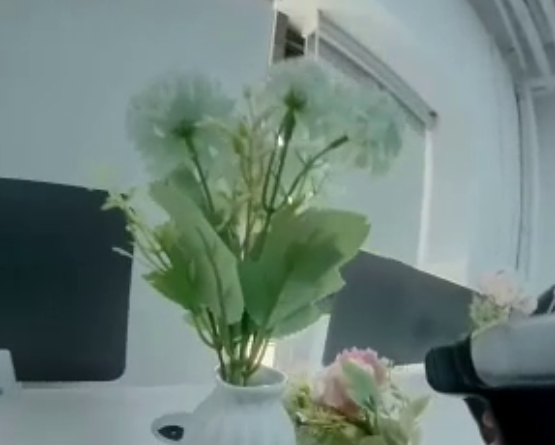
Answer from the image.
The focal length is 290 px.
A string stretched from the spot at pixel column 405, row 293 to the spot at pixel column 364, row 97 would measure 57 centimetres.
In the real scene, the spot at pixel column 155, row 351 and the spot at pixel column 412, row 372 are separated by 60 centimetres, point to point.
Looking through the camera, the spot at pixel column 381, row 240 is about 101 centimetres away.
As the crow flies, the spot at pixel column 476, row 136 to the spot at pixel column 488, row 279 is 85 centimetres.
